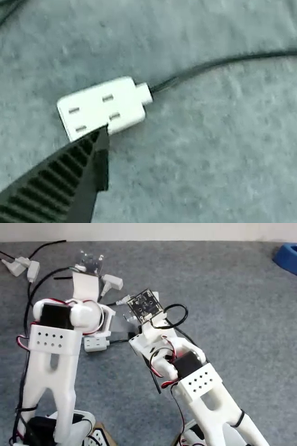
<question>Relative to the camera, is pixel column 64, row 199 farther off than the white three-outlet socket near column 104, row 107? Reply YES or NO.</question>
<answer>NO</answer>
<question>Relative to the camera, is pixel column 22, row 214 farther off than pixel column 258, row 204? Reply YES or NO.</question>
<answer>NO</answer>
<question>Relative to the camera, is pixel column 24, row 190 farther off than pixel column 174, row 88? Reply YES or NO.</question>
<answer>NO</answer>
